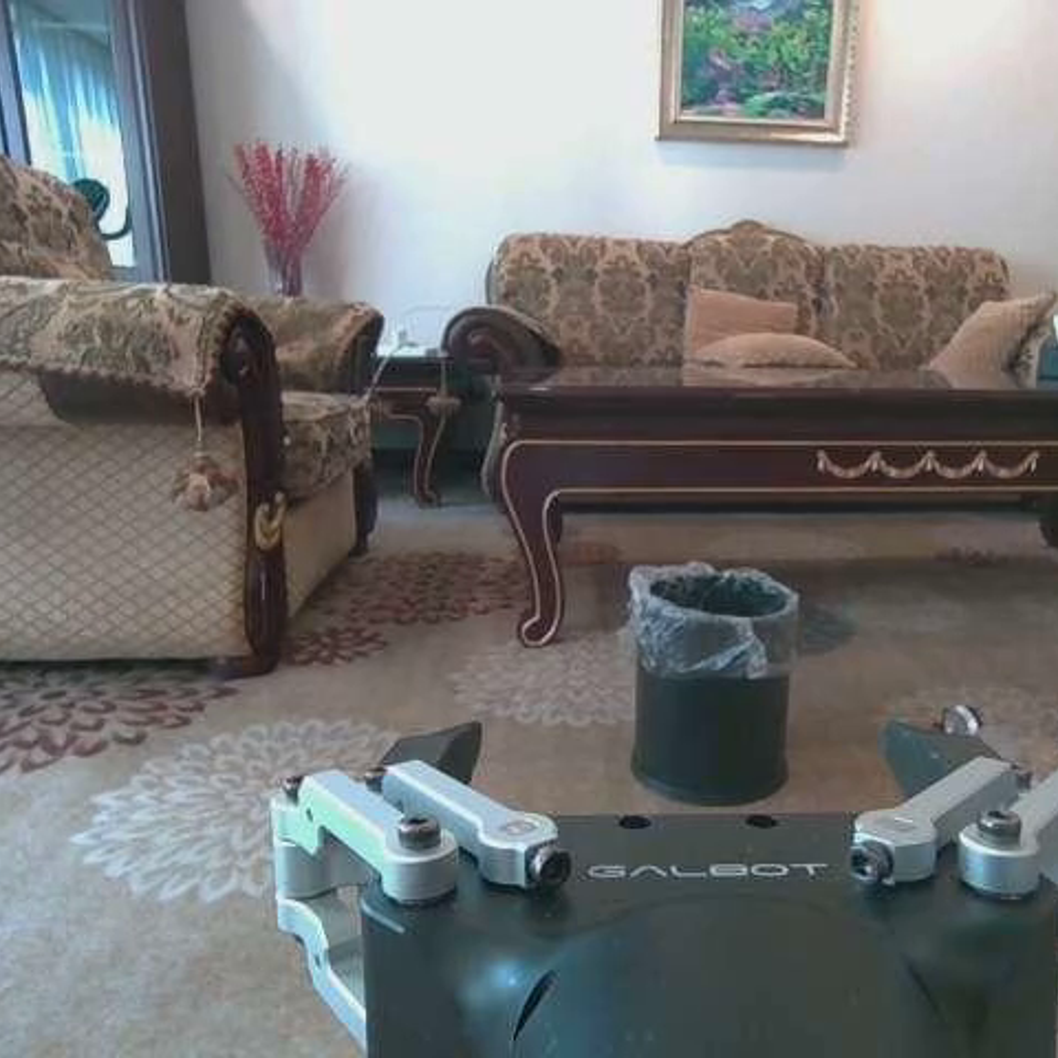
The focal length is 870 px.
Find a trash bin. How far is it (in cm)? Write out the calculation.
Pixel: (715, 629)
Opposite edges: (638, 683), (787, 683)
Apparent size = 787 - 638 = 149 px
True size: about 20.3 cm
Distance = focal length * true size / apparent size = 870 * 20.3 / 149 = 118.5 cm
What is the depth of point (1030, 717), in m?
1.448
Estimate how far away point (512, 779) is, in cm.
123.0
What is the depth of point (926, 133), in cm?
363.5
